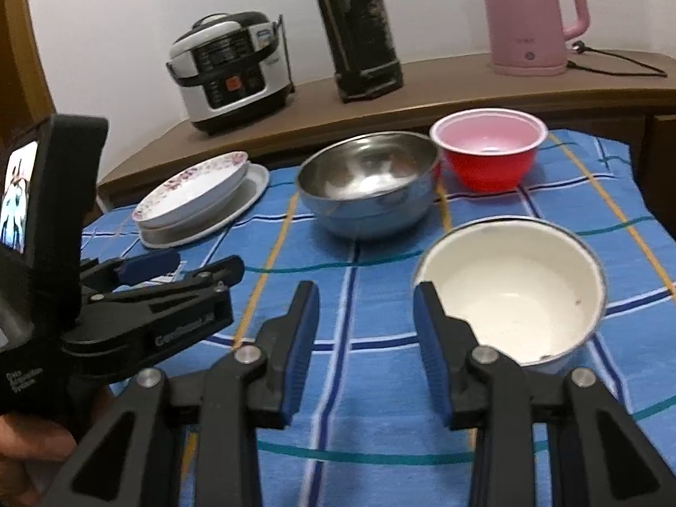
Operator: Which way should the wrist camera pan, right or left, to bring the pink kettle to the middle of the image?
Robot: right
Operator: Reading the photo right to left like a line of Arabic text, do you come to the pink kettle before or after the photo's centre?
Robot: before
